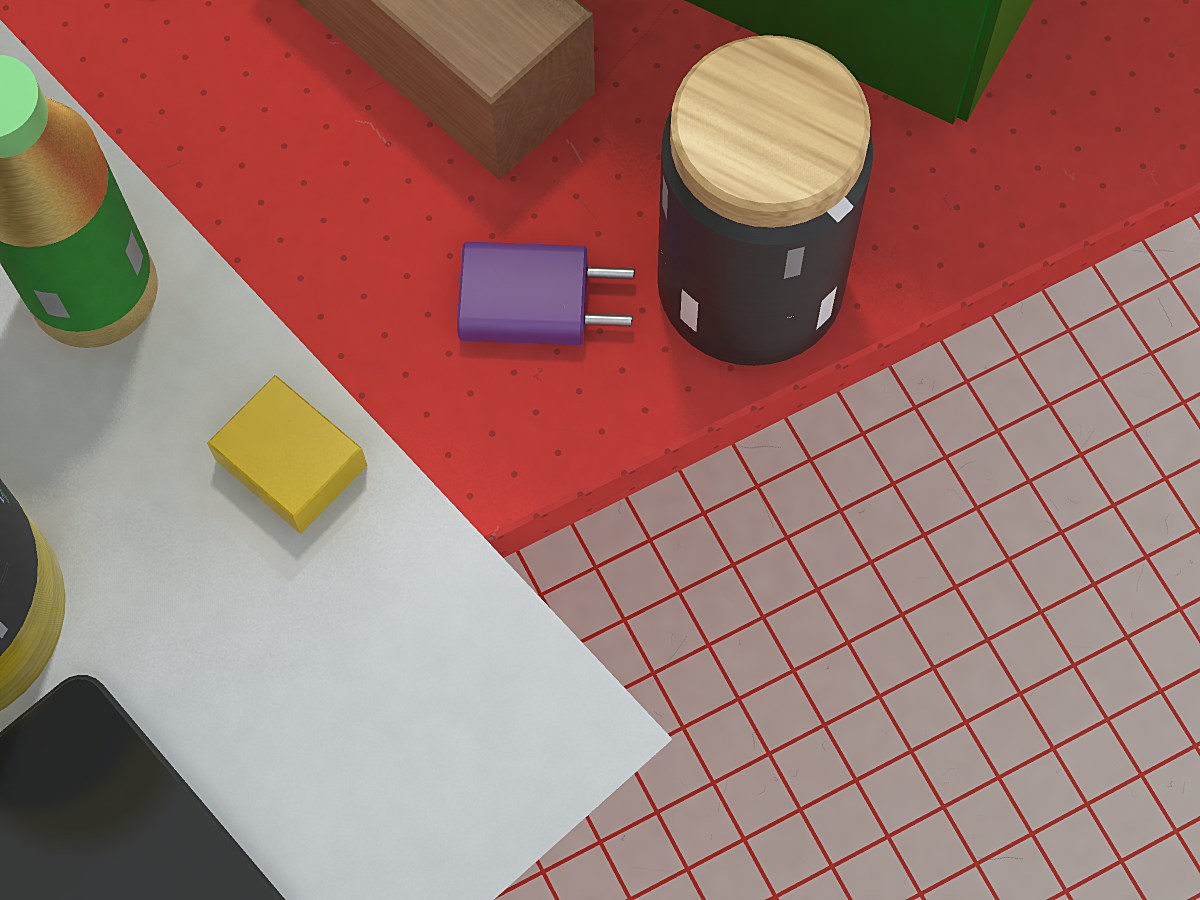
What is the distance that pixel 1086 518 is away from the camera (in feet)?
5.009

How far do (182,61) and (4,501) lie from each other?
8.89 inches

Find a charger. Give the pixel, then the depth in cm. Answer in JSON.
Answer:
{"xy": [529, 293], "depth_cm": 81.5}

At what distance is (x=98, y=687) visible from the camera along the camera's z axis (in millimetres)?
772

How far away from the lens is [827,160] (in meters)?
0.707

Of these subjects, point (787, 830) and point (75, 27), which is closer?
point (75, 27)

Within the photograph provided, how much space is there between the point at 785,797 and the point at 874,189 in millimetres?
698

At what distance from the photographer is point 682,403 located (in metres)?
0.815

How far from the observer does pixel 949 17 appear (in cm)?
79.3

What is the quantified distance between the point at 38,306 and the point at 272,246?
0.302 feet

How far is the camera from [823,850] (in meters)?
1.449

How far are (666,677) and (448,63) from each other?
75.8 cm

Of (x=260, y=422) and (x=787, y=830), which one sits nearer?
(x=260, y=422)

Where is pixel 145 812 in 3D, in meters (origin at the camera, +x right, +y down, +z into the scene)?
(-0.154, 0.123, 0.756)

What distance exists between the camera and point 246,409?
79.5 cm

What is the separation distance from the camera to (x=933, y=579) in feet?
4.963

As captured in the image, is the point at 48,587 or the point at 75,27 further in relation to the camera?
the point at 75,27

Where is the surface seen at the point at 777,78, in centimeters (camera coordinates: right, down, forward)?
(5.7, -11.9, 71.8)
